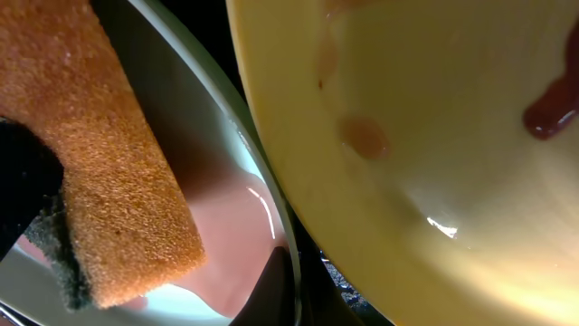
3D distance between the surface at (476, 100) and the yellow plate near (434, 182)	20 millimeters
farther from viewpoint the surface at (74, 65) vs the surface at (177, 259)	the surface at (177, 259)
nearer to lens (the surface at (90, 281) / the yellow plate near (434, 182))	the yellow plate near (434, 182)
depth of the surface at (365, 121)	66 millimeters
